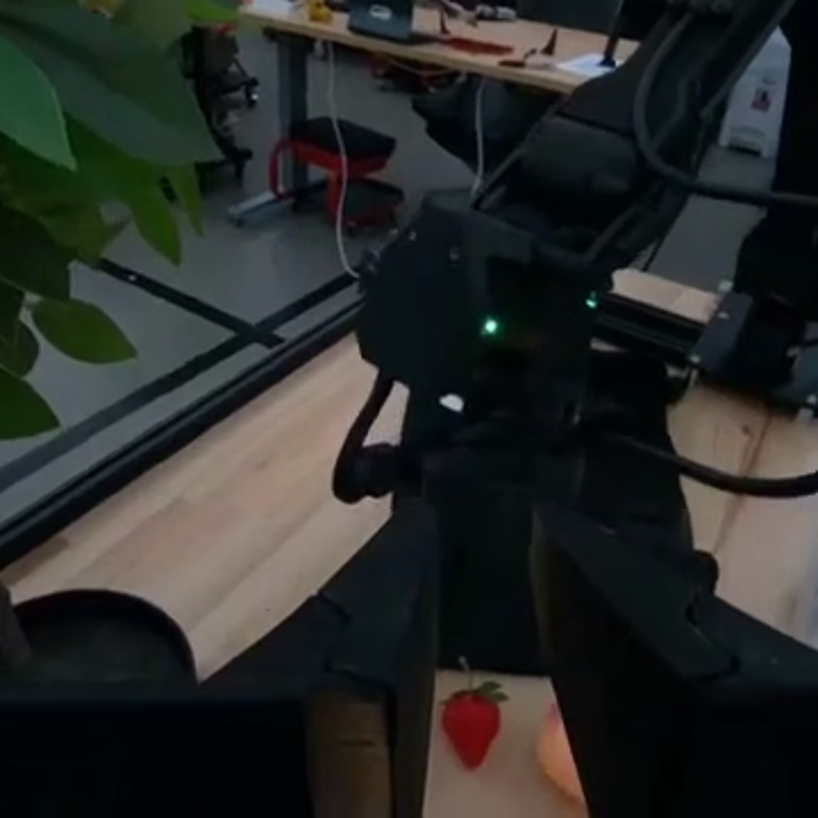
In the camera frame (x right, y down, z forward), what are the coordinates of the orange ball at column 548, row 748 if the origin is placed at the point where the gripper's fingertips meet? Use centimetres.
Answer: (5.6, 15.2, 26.8)
